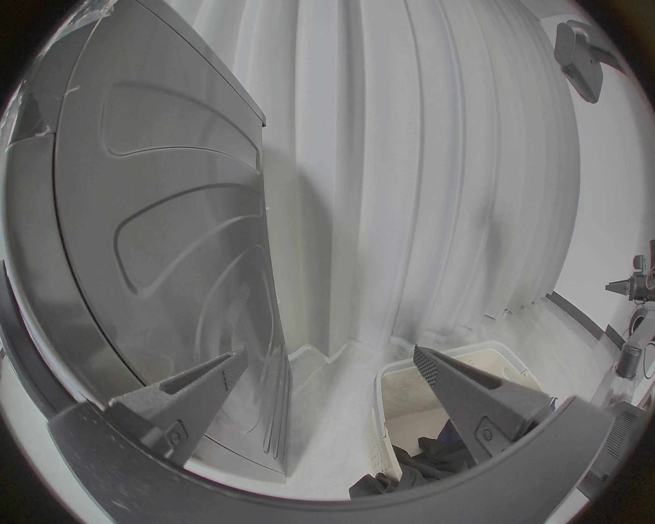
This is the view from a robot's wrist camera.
depth from camera for the surface at (281,104)
(in m) Format: JSON
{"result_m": 0.376}
How far from the surface at (281,104) is the surface at (437,390), in m? Format: JSON
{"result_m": 0.608}
Which of these is closer to the viewer: the surface at (232,147) or the surface at (337,225)? Format: JSON
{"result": "surface at (232,147)"}
Please tell me the depth of the surface at (215,310) as seen from the camera. (in m) Format: JSON
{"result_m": 0.159}
Depth reading at the surface at (438,136), in m? Format: JSON
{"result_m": 0.442}
How far back from the lens is the surface at (321,292), in m? Format: JSON
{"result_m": 0.588}
What depth does the camera see the surface at (437,390) at, in m? Format: JSON
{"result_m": 0.069}
What's the 3D distance the surface at (215,310) to the surface at (232,147), in m? Format: JSON
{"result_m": 0.200}
